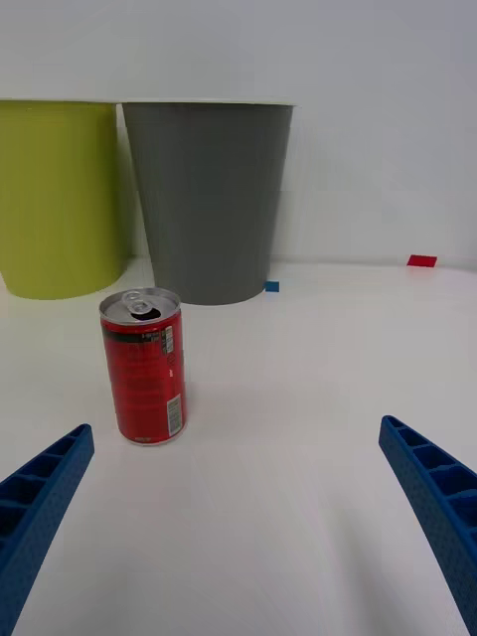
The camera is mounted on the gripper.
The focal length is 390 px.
For this image, determine the depth of the red can seen at [143, 366]. Reply in plain English. The depth of the red can seen at [143, 366] is 24.7 centimeters.
which is nearer, the spot at [52, 110] or the spot at [362, 175]
Reply in plain English. Of the spot at [52, 110] and the spot at [362, 175], the one in front from the camera's view is the spot at [52, 110].
depth from camera for the spot at [105, 604]
Reply in plain English. Relative to the camera, the spot at [105, 604] sits at a depth of 18.9 centimeters.
Okay, how far behind the spot at [289, 358] does the spot at [50, 83] sit? Reply in plain English. With the spot at [289, 358] set to zero depth, the spot at [50, 83] sits at 15.8 centimeters.
